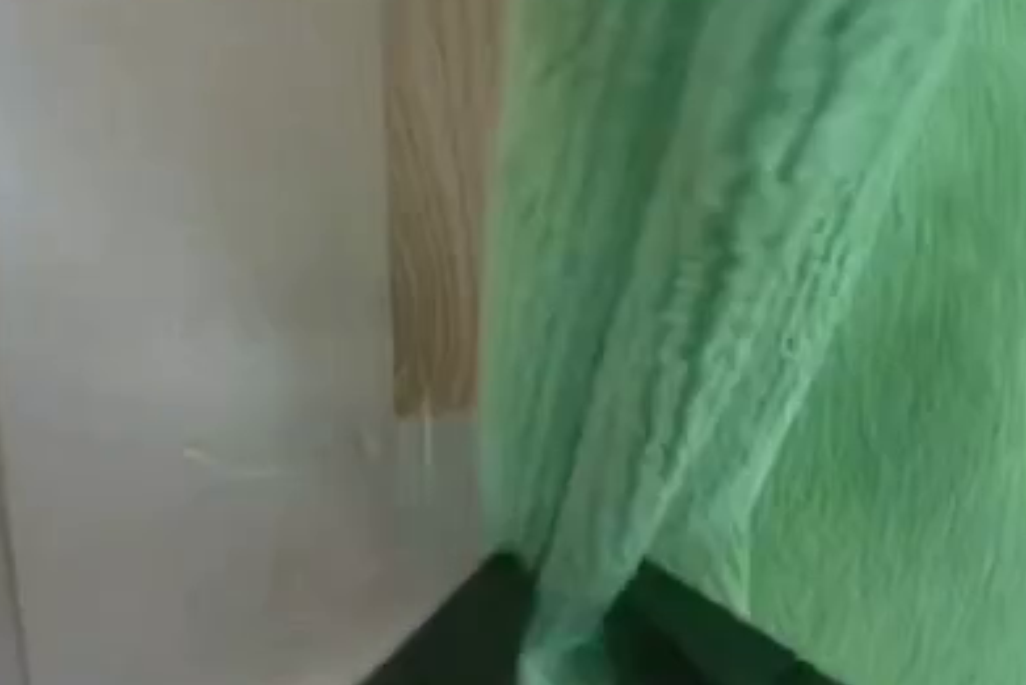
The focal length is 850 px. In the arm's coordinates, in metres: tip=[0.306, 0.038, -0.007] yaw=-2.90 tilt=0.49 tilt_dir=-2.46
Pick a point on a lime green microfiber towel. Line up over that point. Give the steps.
Lime green microfiber towel: at (864, 169)
Where the gripper would land: (526, 561)
Gap right in the picture ~ 0.041 m
Gap up in the picture ~ 0.053 m
Picture right, in the arm's axes = (cos(yaw), sin(yaw)) = (cos(-2.90), sin(-2.90)) = (-0.971, -0.239)
Picture up, in the arm's axes = (-sin(yaw), cos(yaw)) = (0.239, -0.971)
Move = gap right * picture right + gap up * picture up = 0.041 * (-0.971, -0.239) + 0.053 * (0.239, -0.971) = (-0.027, -0.061) m
Target = tip + move = (0.306, 0.038) + (-0.027, -0.061) = (0.279, -0.023) m
Length of the move = sqrt((-0.027)**2 + (-0.061)**2) = 0.067 m
Already lined up (within 0.02 m)? 0.067 >= 0.02, so no
